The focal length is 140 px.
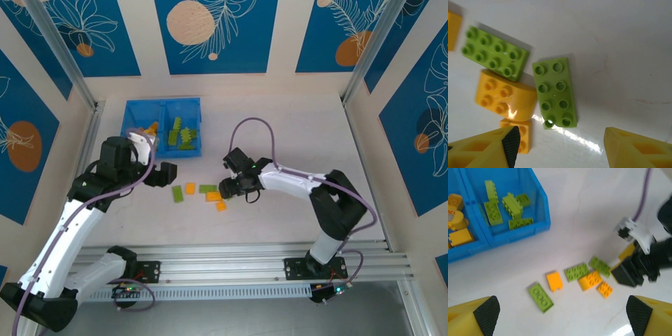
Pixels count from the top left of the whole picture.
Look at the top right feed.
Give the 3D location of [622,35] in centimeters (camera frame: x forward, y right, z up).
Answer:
(11.4, 5.3, 4.1)

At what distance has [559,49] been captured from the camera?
0.127 m

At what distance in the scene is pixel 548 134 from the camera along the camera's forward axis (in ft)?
0.460

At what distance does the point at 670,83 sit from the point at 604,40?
0.212 feet

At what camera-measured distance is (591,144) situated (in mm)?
132

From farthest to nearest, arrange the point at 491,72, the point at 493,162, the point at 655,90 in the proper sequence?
1. the point at 491,72
2. the point at 655,90
3. the point at 493,162

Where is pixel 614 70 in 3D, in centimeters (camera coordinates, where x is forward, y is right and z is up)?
(11.9, 4.8, 1.2)

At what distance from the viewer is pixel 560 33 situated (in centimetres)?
12.4

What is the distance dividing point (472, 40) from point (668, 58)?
0.579 ft

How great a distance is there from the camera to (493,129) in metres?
0.153

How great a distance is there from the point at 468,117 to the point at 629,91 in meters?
0.174

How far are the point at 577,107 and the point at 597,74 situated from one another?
36mm

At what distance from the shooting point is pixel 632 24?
0.366ft

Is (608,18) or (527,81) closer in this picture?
(608,18)

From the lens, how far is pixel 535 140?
0.473ft

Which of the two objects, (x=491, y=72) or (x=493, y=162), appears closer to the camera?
(x=493, y=162)

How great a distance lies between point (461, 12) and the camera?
0.465ft
